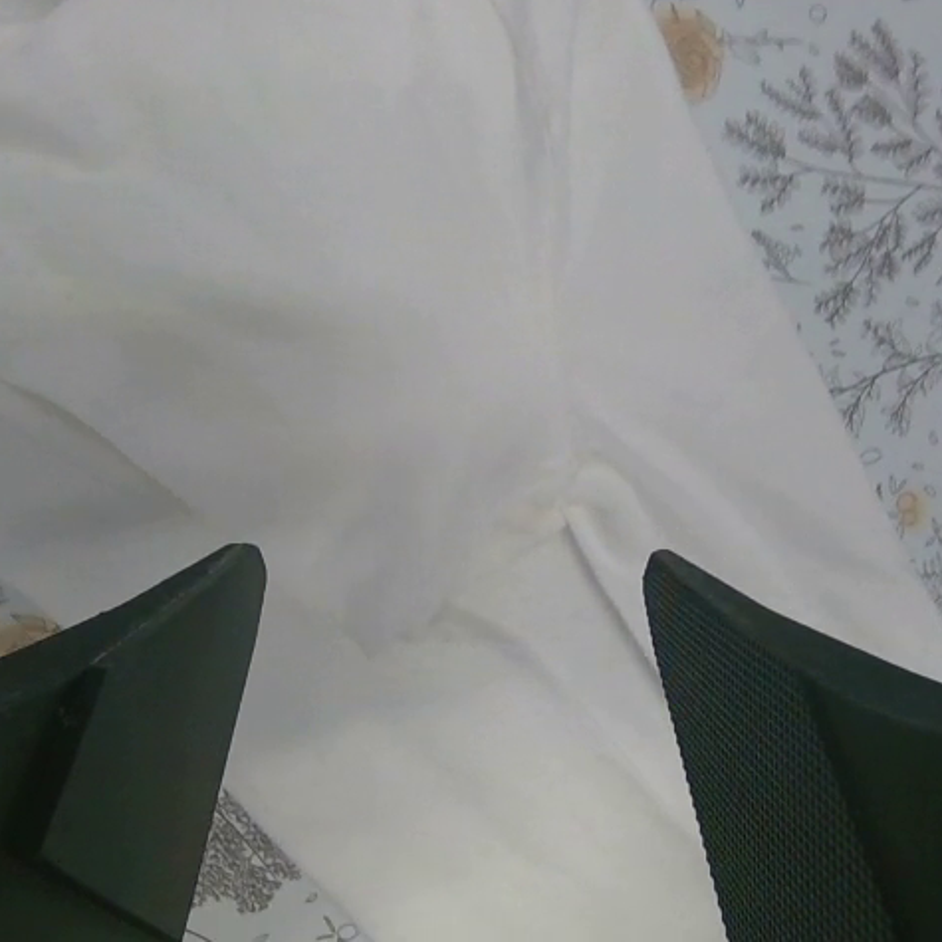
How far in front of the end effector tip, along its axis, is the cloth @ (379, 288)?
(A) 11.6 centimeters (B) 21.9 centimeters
A
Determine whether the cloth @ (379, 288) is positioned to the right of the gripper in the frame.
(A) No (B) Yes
A
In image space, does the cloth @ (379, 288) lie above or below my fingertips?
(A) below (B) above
B
